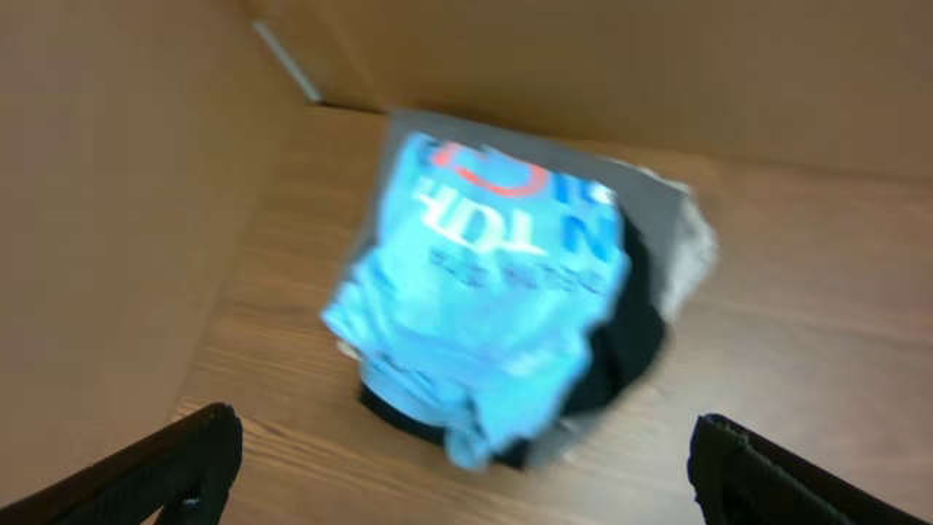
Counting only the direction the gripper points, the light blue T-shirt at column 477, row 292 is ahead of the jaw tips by 8.8 in.
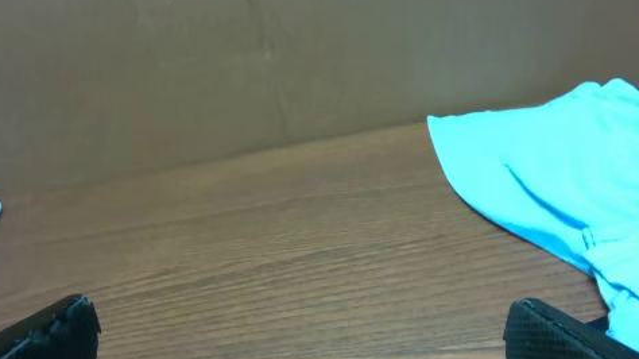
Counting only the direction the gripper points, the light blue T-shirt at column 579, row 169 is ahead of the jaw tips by 11.8 in.
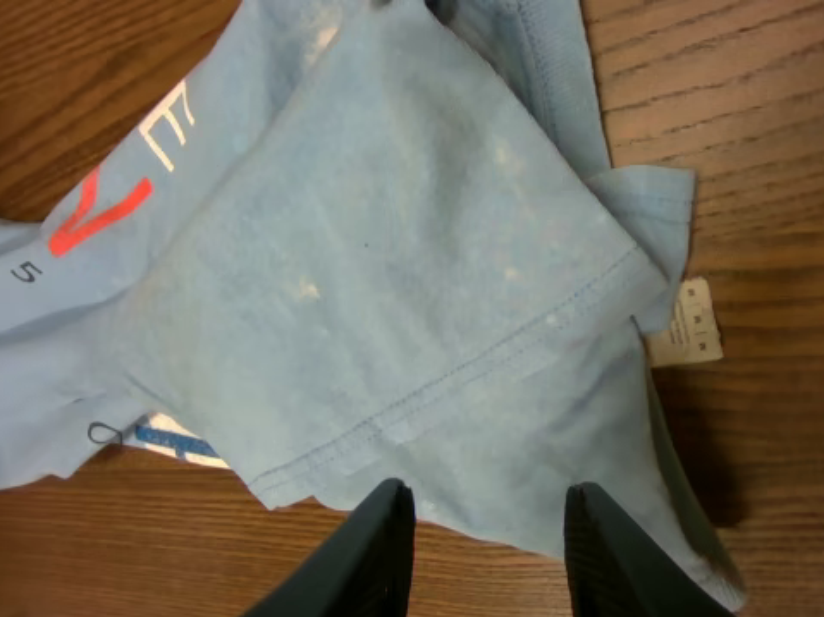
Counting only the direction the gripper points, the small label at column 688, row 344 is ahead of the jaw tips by 3.5 in.
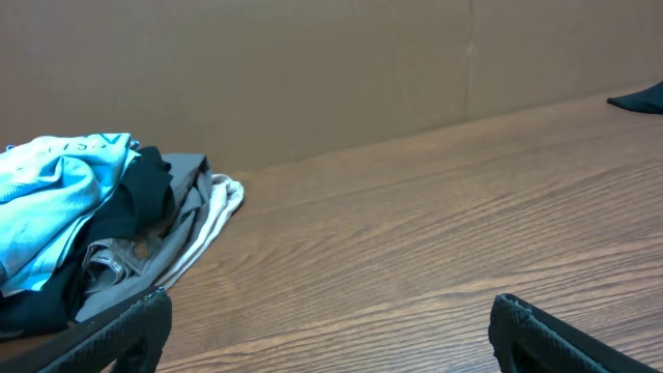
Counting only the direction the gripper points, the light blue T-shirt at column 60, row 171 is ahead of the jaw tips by 8.3 in.
